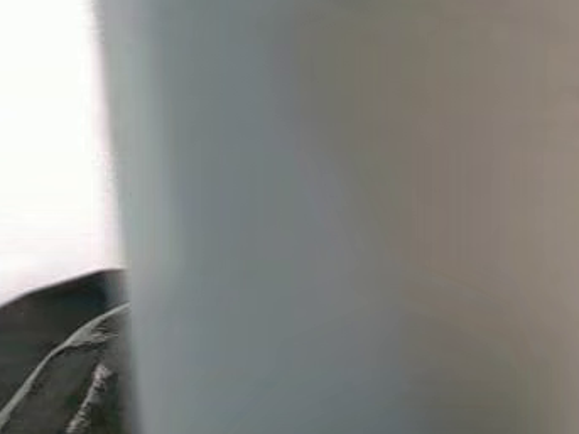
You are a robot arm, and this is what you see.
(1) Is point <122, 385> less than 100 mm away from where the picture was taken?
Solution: Yes.
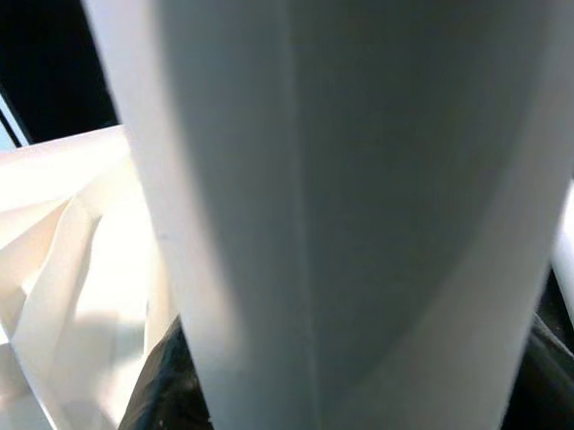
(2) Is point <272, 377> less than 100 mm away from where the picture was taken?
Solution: Yes.
